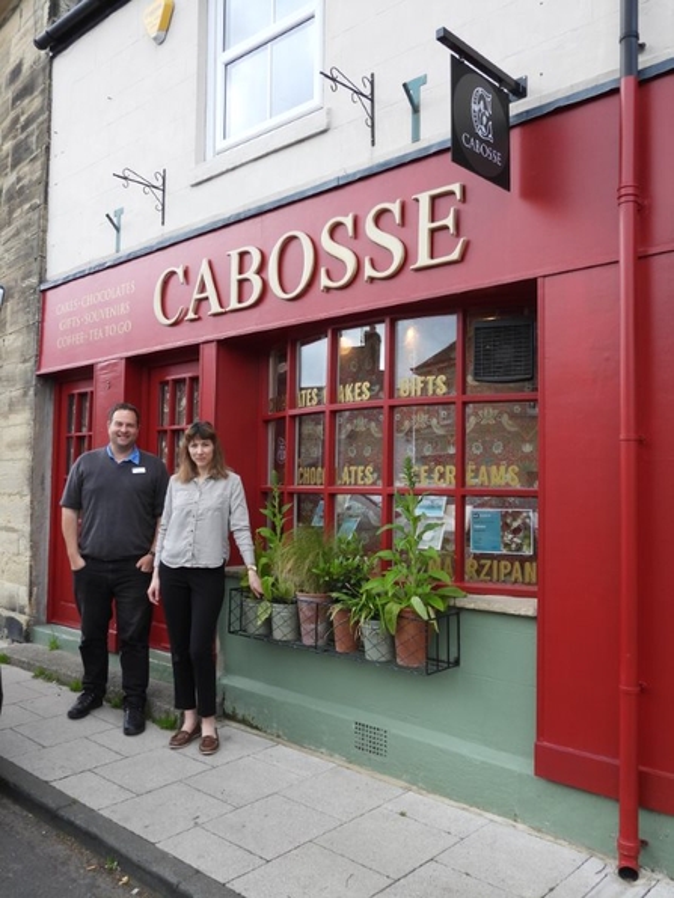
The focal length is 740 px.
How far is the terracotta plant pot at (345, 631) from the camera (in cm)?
404.3
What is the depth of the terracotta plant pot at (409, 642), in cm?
373.0
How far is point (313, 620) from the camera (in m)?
4.17
